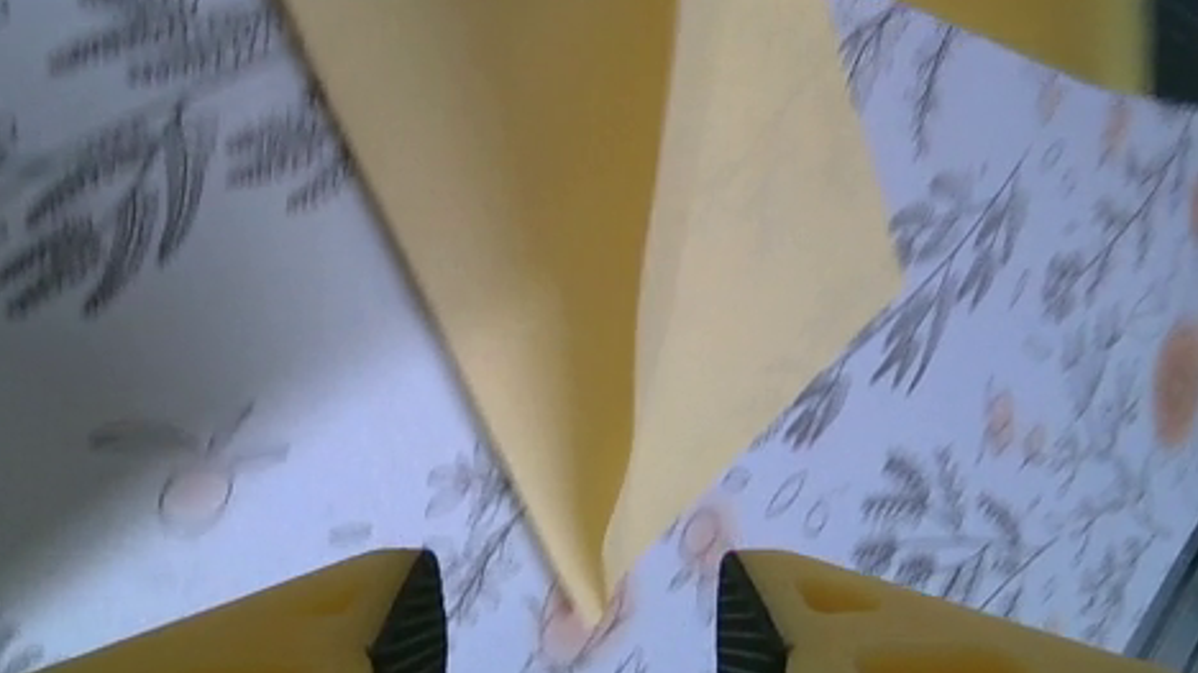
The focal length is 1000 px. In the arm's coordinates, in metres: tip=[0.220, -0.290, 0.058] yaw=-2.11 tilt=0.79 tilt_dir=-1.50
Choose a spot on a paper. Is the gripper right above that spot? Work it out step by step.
Paper: at (503, 75)
Spot straight below the gripper: (358, 490)
Offset right in the picture: about 0.022 m
Offset up in the picture: about 0.054 m
Picture right, in the arm's axes = (cos(yaw), sin(yaw)) = (cos(-2.11), sin(-2.11)) = (-0.513, -0.858)
Picture up, in the arm's axes = (-sin(yaw), cos(yaw)) = (0.858, -0.513)
Move = offset right * picture right + offset up * picture up = 0.022 * (-0.513, -0.858) + 0.054 * (0.858, -0.513) = (0.035, -0.047) m
Target = tip + move = (0.220, -0.290) + (0.035, -0.047) = (0.255, -0.337) m
Distance to move = sqrt(0.035^2 + (-0.047)^2) = 0.059 m
Lined up (within 0.02 m)? 0.059 >= 0.02, so no
